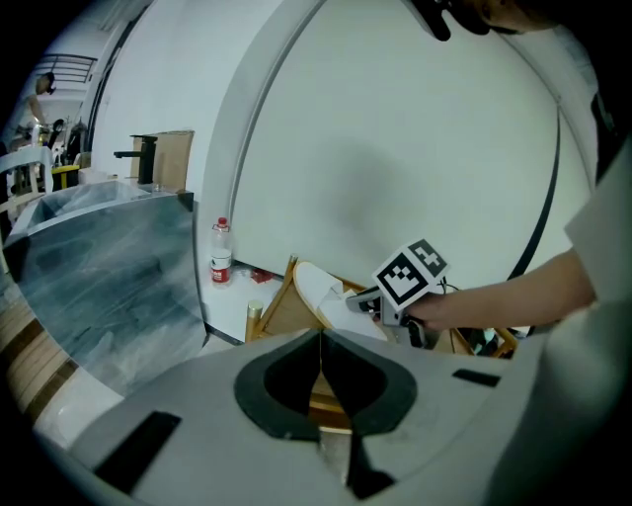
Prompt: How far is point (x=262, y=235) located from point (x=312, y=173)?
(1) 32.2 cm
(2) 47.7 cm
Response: 1

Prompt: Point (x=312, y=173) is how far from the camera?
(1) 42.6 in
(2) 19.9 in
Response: 2

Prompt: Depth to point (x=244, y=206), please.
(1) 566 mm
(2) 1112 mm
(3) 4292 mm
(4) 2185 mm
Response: 1

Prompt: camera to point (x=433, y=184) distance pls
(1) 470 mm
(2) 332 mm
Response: 1

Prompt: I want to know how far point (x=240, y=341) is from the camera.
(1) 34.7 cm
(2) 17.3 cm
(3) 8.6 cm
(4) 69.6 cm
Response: 4

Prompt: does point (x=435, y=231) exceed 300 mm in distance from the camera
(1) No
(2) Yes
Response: 2

